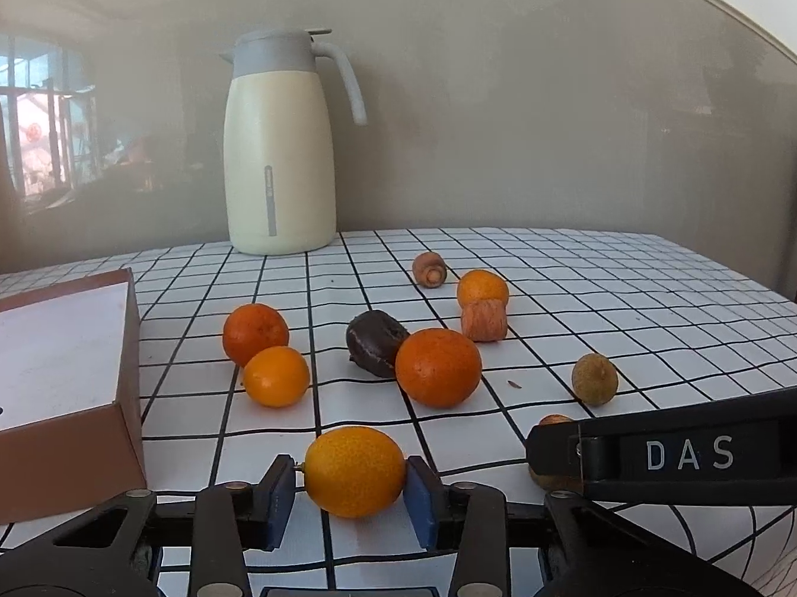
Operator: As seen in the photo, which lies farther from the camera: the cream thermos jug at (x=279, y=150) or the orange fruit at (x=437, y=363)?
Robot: cream thermos jug
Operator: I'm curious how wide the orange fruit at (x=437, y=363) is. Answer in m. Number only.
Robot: 0.043
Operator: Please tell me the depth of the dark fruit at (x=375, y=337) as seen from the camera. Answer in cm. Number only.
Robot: 23.8
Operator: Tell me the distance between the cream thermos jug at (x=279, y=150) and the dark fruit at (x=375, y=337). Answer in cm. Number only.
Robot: 31.1
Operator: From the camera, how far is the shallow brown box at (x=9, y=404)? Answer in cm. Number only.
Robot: 22.3
